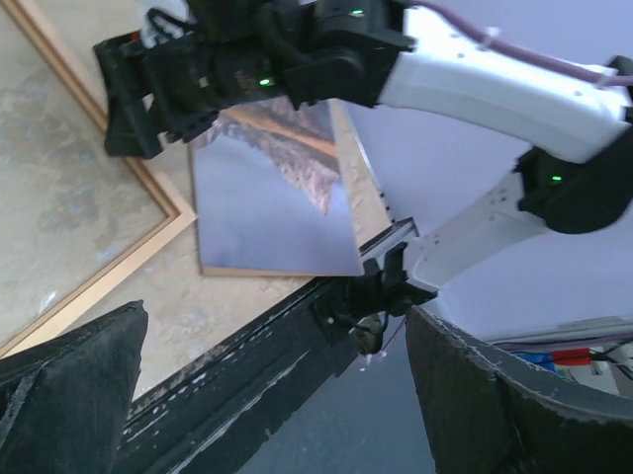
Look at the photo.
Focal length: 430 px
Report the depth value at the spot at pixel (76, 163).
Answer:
41.5 cm
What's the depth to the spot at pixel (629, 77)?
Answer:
33.6 cm
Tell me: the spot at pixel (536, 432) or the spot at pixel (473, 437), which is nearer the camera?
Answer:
the spot at pixel (536, 432)
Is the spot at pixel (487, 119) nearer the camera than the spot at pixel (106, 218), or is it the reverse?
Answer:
the spot at pixel (487, 119)
